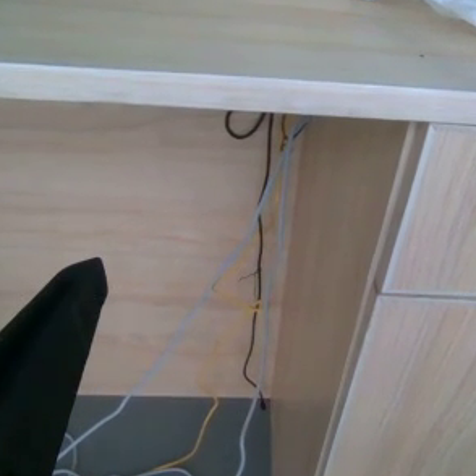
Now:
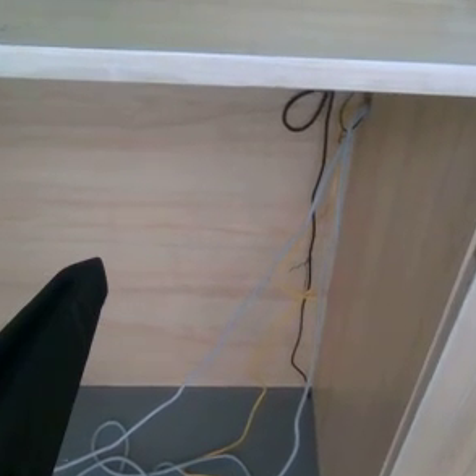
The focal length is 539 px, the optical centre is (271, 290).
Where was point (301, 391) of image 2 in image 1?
[250, 403]
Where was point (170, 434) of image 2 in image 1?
[119, 446]
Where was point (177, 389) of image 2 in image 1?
[122, 399]
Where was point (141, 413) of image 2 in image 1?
[87, 424]
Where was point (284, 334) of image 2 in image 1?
[238, 344]
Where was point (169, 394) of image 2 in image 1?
[115, 404]
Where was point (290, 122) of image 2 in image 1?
[233, 129]
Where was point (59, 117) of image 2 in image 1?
out of view
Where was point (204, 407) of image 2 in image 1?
[156, 418]
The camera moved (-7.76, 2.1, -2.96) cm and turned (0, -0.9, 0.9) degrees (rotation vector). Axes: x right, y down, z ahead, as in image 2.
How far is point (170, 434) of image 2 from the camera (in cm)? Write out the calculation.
Match in image 1: (119, 446)
Lens distortion: small
With the camera's turn undone = (119, 446) rotated by (0, 0.9, -0.9) degrees = (131, 448)
Shift in x = 131 - 170 = -39 px
Pixels from centre = 131 - 271 = -140 px
Depth = (focal length * move right - pixels from centre * move ahead) / shift = (539 * (-7.76) - (-140) * (-2.96)) / (-39) = (-4182.64 - 414.4) / (-39) = -4597.04 / (-39) = 117.9 cm
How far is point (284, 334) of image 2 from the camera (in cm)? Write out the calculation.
Match in image 1: (238, 344)
Lens distortion: small
With the camera's turn undone = (238, 344) rotated by (0, 0.9, -0.9) degrees = (247, 344)
Shift in x = 247 - 284 = -37 px
Pixels from centre = 247 - 271 = -24 px
Depth = (focal length * move right - pixels from centre * move ahead) / shift = (539 * (-7.76) - (-24) * (-2.96)) / (-37) = (-4182.64 - 71.04) / (-37) = -4253.68 / (-37) = 115.0 cm
